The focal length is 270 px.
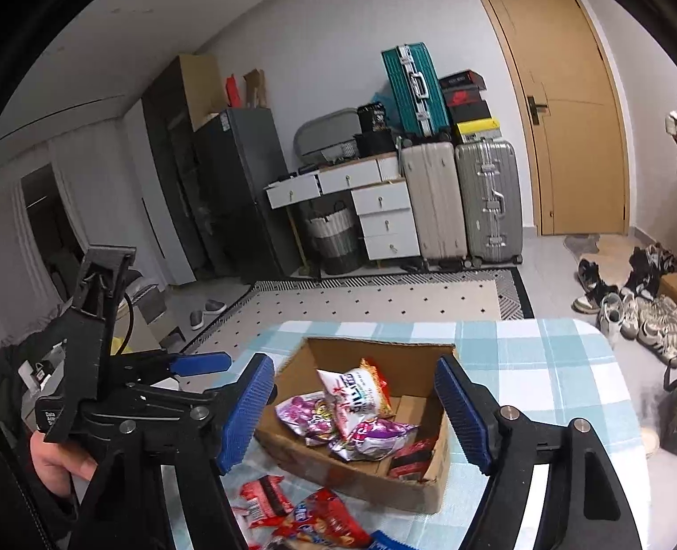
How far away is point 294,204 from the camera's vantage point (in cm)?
224.9

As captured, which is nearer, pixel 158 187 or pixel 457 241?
pixel 457 241

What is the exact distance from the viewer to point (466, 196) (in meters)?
1.543

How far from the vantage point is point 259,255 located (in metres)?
2.436

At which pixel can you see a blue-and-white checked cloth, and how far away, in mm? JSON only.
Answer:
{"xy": [541, 373], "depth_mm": 303}

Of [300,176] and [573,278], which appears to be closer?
[573,278]

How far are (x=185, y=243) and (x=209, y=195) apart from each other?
0.889 metres

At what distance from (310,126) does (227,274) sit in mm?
1769

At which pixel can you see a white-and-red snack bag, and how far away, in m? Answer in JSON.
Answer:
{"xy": [357, 398], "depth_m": 0.296}

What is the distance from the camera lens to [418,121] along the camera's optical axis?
149.3cm

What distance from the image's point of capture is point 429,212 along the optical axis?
1680 mm

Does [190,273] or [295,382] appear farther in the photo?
[190,273]

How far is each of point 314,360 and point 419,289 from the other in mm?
1371

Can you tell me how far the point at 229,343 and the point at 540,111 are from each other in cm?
285.5

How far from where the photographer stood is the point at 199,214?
2612 millimetres

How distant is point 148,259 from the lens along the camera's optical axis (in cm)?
310.6

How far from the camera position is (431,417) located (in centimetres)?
30.9

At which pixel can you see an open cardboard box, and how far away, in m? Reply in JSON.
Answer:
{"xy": [413, 360], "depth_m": 0.312}

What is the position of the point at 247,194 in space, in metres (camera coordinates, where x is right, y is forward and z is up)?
(-0.766, 2.149, 0.684)

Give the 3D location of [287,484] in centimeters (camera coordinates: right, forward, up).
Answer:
(-7.1, 27.3, -26.8)
